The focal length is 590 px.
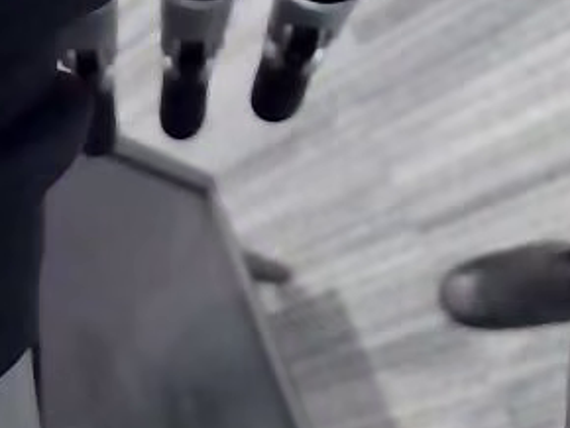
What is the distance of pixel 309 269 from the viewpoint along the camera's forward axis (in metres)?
0.655

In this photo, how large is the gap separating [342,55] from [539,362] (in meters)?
0.341

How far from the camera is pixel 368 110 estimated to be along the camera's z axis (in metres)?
0.653

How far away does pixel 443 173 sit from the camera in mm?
619

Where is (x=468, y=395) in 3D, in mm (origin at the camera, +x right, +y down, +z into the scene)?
(156, 160, 589)

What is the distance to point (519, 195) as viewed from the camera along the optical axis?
59.4cm

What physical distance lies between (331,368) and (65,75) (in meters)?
0.604

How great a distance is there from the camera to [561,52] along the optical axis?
0.597m

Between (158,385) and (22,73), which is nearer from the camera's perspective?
(22,73)

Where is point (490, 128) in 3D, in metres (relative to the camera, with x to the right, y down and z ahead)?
(0.181, -0.080, 0.609)

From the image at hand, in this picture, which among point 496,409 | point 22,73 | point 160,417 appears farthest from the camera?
point 496,409

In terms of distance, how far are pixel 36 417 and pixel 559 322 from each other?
55.9 centimetres

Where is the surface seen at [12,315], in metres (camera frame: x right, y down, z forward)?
(-0.032, 0.012, 0.066)

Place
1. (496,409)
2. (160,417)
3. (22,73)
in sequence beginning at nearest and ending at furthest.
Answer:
(22,73), (160,417), (496,409)

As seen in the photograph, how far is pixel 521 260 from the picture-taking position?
586mm

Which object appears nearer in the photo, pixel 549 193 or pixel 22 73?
pixel 22 73

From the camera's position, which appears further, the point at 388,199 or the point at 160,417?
the point at 388,199

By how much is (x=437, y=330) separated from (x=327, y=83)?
273 mm

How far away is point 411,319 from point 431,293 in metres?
0.030

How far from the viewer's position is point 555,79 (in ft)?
1.956

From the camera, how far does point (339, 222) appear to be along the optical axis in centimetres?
64.8

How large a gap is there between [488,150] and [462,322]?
0.522 ft

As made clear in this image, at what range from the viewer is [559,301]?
0.574 meters
